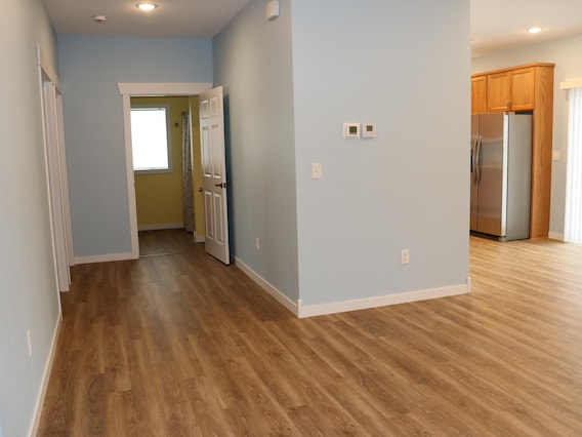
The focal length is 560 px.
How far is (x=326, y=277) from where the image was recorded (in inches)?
170

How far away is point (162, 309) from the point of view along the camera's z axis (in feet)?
15.1

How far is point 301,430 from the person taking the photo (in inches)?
103

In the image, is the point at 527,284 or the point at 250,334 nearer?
the point at 250,334

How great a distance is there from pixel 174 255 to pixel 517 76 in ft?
16.2

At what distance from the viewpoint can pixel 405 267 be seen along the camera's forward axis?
457 cm

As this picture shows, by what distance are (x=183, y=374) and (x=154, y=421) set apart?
544 millimetres

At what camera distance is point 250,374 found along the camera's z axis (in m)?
3.26

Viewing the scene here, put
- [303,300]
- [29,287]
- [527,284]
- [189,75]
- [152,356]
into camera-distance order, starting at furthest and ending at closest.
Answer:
[189,75], [527,284], [303,300], [152,356], [29,287]

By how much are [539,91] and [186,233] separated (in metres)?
5.30

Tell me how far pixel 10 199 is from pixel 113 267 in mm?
3891

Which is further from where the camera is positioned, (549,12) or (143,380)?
(549,12)

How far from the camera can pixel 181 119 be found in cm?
920

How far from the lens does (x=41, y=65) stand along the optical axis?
4260mm

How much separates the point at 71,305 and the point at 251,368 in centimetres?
219

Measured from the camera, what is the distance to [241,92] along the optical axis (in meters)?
5.52

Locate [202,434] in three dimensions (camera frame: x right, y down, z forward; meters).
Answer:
(-0.41, 1.00, 2.60)

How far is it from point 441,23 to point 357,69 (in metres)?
0.83

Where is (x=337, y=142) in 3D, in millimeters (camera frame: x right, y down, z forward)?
(352, -576, 4240)

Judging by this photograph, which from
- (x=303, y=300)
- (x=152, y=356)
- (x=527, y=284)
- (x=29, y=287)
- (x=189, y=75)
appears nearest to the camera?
(x=29, y=287)

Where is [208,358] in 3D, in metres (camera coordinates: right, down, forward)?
(-0.52, 0.88, 3.52)

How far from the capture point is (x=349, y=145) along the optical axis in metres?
4.28

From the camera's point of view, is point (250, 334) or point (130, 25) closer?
point (250, 334)
